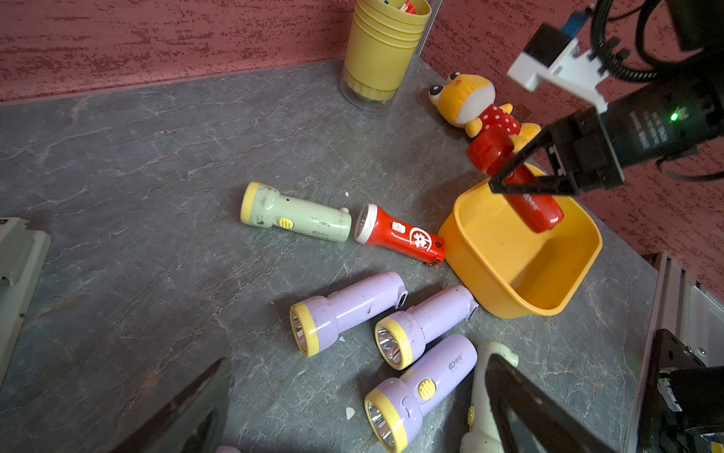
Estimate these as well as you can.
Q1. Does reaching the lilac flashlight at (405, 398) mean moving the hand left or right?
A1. Right

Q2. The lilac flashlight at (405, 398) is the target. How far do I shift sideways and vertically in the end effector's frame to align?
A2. 39 mm right, then 128 mm down

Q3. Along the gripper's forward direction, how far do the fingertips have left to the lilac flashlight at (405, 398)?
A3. 65 mm

